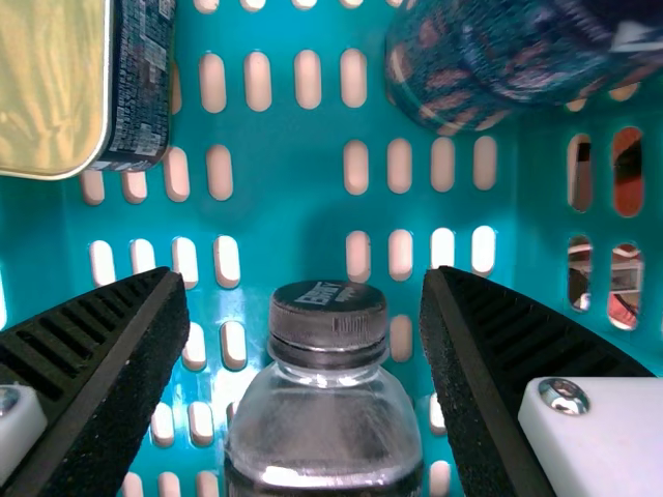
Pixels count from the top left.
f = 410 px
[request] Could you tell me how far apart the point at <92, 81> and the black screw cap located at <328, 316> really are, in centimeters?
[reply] 9.4 centimeters.
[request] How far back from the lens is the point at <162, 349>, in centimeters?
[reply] 10.1 centimeters.
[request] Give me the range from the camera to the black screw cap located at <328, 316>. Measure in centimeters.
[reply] 11.9 centimeters.
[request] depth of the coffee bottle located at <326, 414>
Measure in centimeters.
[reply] 12.0 centimeters.
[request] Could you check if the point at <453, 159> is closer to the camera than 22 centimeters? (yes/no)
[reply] Yes.
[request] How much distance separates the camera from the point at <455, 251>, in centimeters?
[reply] 17.3 centimeters.
